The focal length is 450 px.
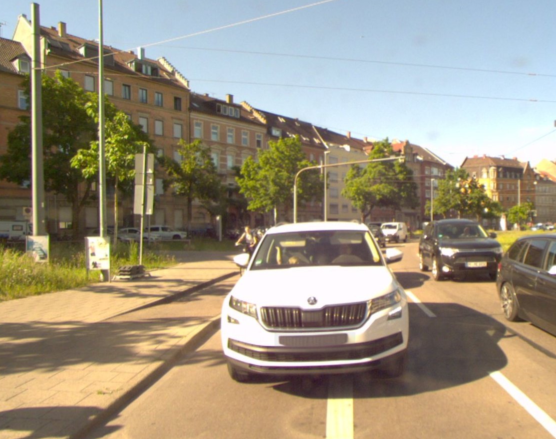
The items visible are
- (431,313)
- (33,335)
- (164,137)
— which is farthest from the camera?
(164,137)

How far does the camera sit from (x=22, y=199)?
150ft

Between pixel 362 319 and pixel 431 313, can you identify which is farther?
pixel 431 313

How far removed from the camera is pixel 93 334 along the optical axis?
24.8 feet

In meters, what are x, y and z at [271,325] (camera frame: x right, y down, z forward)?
(-0.02, 0.93, 3.97)

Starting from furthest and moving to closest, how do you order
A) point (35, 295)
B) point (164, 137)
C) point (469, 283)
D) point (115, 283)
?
point (164, 137) → point (115, 283) → point (469, 283) → point (35, 295)

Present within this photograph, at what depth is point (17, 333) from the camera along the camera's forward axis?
7.55m

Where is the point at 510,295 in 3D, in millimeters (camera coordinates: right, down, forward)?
(3536, 1142, 6378)

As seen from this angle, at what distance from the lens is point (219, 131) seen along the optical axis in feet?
203

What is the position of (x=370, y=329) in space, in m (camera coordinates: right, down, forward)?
(0.89, 1.03, 4.12)

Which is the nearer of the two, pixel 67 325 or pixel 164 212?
pixel 67 325

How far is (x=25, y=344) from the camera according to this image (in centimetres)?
690

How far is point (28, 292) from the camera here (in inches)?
436

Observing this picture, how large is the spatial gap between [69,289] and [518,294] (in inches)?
403

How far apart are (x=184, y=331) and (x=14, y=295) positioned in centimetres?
513

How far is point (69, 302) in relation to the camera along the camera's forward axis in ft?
34.0

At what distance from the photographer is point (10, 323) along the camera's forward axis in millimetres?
8280

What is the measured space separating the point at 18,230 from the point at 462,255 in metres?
40.2

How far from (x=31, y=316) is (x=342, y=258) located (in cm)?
643

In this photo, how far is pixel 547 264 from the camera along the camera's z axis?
217 inches

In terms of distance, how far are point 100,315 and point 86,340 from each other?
6.59 ft

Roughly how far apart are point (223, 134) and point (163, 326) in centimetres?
5587

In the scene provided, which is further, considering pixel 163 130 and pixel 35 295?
pixel 163 130
